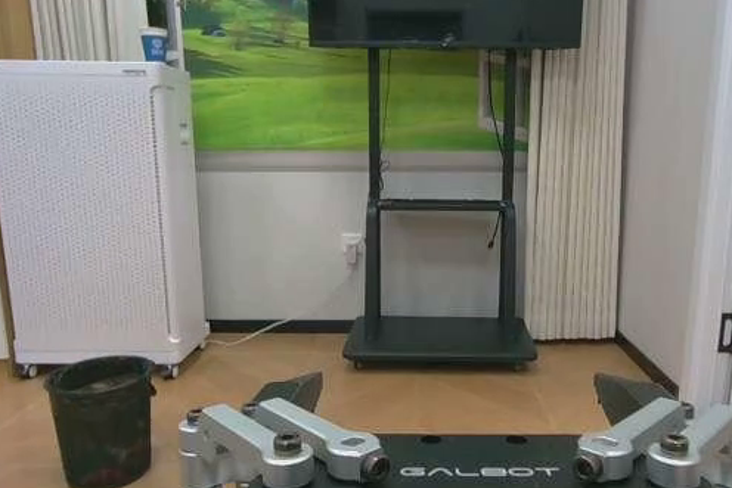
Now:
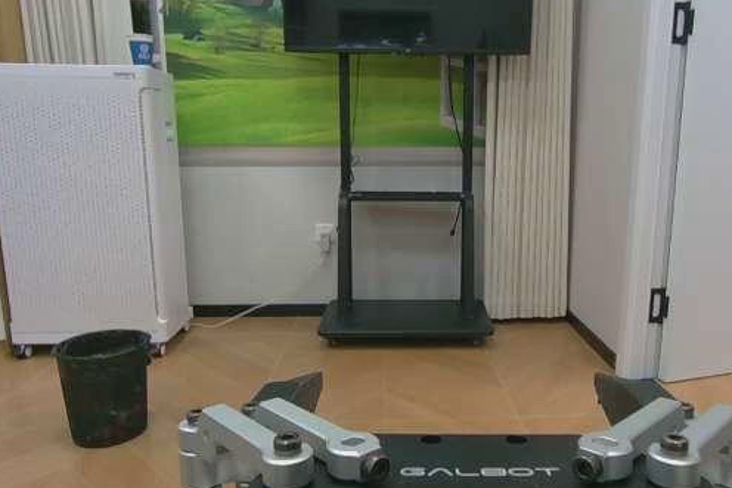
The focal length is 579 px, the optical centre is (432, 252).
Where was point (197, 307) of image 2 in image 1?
[214, 322]
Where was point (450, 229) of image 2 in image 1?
[488, 240]
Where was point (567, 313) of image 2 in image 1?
[616, 334]
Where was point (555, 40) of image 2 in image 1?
[607, 33]
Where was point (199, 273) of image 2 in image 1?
[217, 286]
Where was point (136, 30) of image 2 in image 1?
[151, 24]
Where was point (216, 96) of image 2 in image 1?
[236, 96]
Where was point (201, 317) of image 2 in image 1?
[218, 333]
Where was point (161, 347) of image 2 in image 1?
[173, 368]
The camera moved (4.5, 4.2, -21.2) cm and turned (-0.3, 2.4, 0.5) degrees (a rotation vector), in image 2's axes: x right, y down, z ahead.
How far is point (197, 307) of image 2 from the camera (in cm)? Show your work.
Same point in image 1: (214, 322)
Lens distortion: small
With the camera's turn undone = (214, 322) rotated by (0.3, -2.4, -0.5) degrees = (187, 322)
Parallax in y = 322 − 307 = 15 px
Pixels from centre = 322 − 252 = 70 px
Depth = (focal length × move down − pixels from centre × move ahead) / parallax = (579 × 4.2 − 70 × (-21.2)) / 15 = (2431.8 − (-1484)) / 15 = 3915.8 / 15 = 261.1 cm
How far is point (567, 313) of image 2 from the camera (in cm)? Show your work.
Same point in image 1: (616, 334)
Lens distortion: small
With the camera's turn undone = (616, 334) rotated by (0.3, -2.4, -0.5) degrees = (590, 328)
Parallax in x = 590 − 567 = 23 px
Pixels from centre = 590 − 432 = 158 px
Depth = (focal length × move right − pixels from centre × move ahead) / parallax = (579 × 4.5 − 158 × (-21.2)) / 23 = (2605.5 − (-3349.6)) / 23 = 5955.1 / 23 = 258.9 cm
